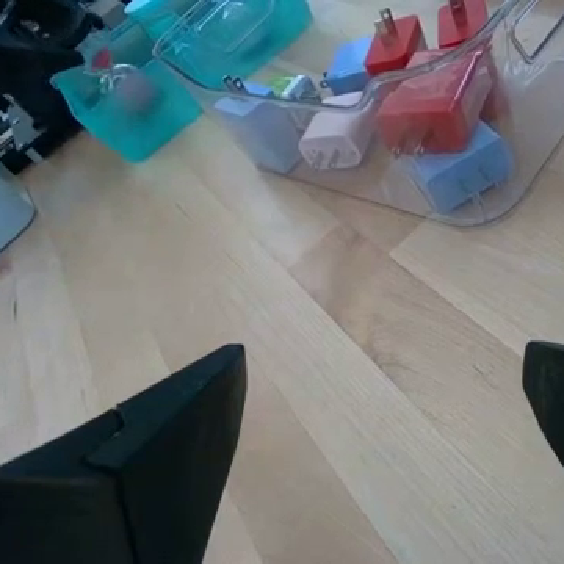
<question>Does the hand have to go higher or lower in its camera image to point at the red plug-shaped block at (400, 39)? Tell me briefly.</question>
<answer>Up.</answer>
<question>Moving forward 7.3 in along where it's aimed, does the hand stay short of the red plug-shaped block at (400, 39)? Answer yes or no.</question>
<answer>Yes</answer>
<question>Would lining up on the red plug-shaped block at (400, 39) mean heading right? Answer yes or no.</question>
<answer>Yes</answer>
